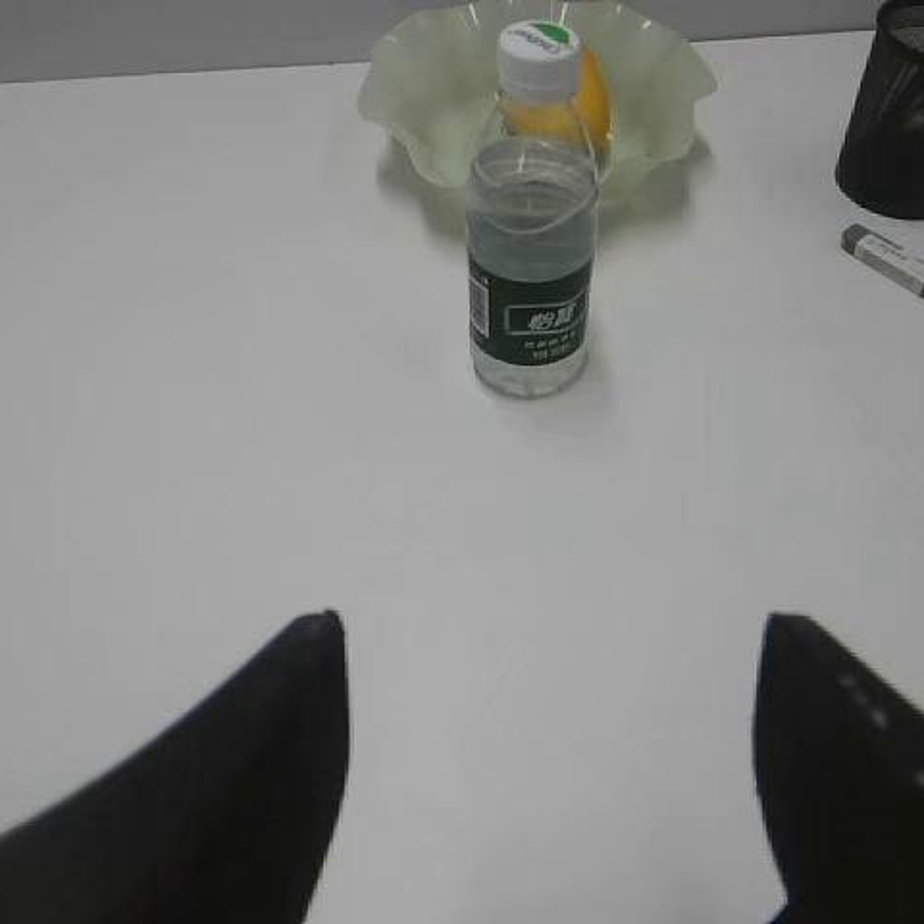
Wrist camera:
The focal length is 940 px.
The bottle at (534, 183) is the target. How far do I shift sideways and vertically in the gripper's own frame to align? 0.2 cm left; 2.7 cm up
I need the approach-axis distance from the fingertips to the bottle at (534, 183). 29.6 cm
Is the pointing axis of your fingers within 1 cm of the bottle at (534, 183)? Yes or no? no
